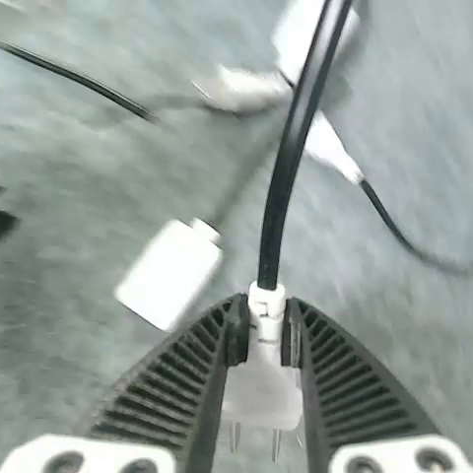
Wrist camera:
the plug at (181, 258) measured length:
2 inches
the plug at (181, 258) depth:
9 inches
